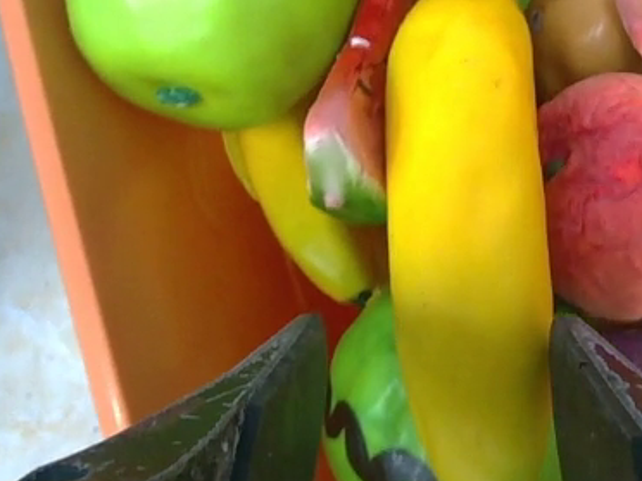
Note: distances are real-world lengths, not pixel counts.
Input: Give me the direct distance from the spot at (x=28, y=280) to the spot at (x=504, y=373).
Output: The segment joining the spot at (x=28, y=280) and the spot at (x=504, y=373) has a length of 316 mm.
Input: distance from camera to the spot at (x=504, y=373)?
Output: The image puts the spot at (x=504, y=373) at a depth of 151 mm.
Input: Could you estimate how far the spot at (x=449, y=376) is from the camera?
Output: The spot at (x=449, y=376) is at a depth of 154 mm.
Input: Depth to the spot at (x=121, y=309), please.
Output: The spot at (x=121, y=309) sits 191 mm from the camera.
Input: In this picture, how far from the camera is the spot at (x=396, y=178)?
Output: From where the picture was taken, the spot at (x=396, y=178) is about 165 mm away.
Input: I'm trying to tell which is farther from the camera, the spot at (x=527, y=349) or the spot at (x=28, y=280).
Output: Of the spot at (x=527, y=349) and the spot at (x=28, y=280), the more distant from the viewpoint is the spot at (x=28, y=280).
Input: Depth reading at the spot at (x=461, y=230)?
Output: From the viewpoint of this photo, the spot at (x=461, y=230) is 153 mm away.
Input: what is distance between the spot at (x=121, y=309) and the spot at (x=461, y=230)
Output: Going straight from the spot at (x=121, y=309) to the spot at (x=461, y=230) covers 87 mm.
